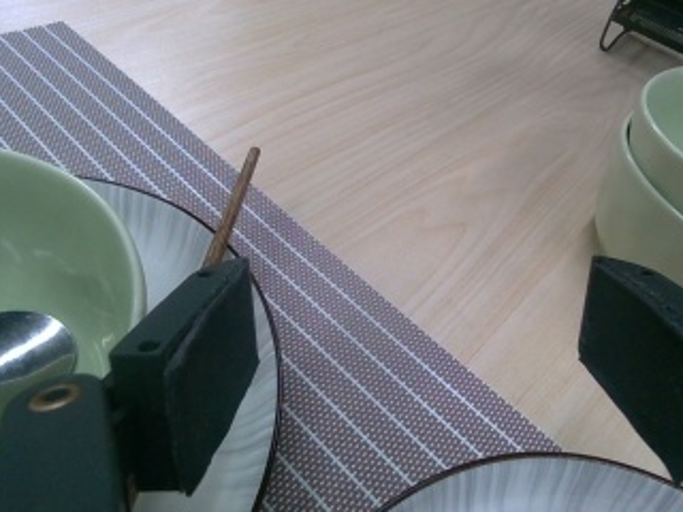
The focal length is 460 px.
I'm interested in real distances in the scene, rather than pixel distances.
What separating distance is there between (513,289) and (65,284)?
18.2cm

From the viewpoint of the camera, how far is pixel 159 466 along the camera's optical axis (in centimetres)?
6.8

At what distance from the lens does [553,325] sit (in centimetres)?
20.6

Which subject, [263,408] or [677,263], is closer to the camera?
[263,408]

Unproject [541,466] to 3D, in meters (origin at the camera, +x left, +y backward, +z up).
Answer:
(-0.057, -0.127, -0.060)

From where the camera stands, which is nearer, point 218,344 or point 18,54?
point 218,344

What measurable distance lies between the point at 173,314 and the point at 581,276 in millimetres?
212

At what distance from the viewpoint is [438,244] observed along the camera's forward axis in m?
0.229

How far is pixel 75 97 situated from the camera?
26.9 centimetres

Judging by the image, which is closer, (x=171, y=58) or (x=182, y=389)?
(x=182, y=389)

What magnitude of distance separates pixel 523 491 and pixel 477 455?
39 millimetres

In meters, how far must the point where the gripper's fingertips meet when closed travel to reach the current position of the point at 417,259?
0.111

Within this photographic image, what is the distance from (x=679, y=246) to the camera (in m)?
0.170

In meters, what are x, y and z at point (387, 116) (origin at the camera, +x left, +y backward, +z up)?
(-0.029, -0.292, 0.089)

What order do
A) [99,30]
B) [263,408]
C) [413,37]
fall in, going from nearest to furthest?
[263,408] < [99,30] < [413,37]

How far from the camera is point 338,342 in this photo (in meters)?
0.190

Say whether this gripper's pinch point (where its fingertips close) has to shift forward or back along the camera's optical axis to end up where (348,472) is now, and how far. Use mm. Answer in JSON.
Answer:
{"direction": "forward", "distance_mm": 47}

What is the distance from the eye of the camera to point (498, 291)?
0.215 meters

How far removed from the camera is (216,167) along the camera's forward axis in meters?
0.246

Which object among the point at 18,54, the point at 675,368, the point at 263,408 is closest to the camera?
the point at 675,368

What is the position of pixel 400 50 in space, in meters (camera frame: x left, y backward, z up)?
(-0.045, -0.348, 0.156)

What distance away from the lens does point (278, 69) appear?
1.021 feet

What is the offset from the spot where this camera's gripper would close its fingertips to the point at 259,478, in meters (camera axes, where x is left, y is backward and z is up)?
(0.040, -0.014, -0.053)

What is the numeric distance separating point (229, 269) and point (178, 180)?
0.161 m

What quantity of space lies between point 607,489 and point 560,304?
0.334ft

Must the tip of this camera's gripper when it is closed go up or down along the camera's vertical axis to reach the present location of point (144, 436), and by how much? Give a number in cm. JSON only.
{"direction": "down", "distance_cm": 1.8}

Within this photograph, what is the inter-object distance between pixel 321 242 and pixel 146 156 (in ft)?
0.340
